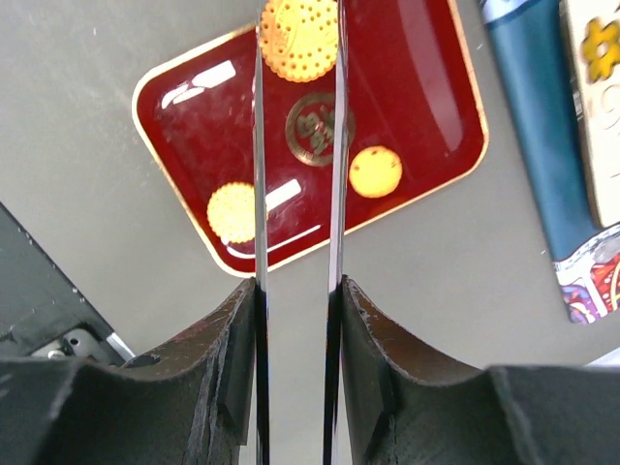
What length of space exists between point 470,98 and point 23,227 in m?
0.363

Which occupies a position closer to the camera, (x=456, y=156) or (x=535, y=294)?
(x=456, y=156)

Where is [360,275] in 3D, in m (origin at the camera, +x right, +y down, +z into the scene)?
(0.047, 0.037, 0.350)

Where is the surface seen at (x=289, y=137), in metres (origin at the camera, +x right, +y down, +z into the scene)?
(-0.016, -0.077, 0.297)

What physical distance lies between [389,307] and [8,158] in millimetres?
336

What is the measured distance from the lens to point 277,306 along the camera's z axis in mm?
348

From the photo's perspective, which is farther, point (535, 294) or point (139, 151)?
point (535, 294)

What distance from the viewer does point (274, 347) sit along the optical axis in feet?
1.185

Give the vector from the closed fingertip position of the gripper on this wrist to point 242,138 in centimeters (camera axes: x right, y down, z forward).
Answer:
(-4.8, -9.5, 14.3)

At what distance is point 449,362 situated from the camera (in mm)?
72

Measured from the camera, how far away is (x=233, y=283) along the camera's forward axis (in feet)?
1.095

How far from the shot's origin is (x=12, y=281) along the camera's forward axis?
0.300 meters

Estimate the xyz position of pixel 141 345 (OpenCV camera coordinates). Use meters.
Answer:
(-0.151, 0.099, 0.339)

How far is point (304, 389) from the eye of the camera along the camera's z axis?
1.256 feet

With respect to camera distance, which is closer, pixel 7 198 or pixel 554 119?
pixel 7 198

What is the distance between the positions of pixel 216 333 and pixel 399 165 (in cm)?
25.6

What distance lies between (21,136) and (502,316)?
452 millimetres

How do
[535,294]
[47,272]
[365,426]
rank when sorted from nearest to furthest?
[365,426] < [47,272] < [535,294]

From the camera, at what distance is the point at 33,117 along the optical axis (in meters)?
0.269

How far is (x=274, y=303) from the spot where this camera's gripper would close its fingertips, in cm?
20.3

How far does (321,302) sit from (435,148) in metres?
0.169

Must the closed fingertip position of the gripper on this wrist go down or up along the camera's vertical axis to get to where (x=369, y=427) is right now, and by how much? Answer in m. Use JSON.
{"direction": "down", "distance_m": 0.023}

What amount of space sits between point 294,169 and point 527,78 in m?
0.199

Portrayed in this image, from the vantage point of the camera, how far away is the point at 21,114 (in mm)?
267

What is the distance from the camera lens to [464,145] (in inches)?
12.55

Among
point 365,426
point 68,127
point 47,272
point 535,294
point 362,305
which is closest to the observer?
point 365,426

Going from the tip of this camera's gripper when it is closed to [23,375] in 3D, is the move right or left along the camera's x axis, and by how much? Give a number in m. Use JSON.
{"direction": "left", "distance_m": 0.021}
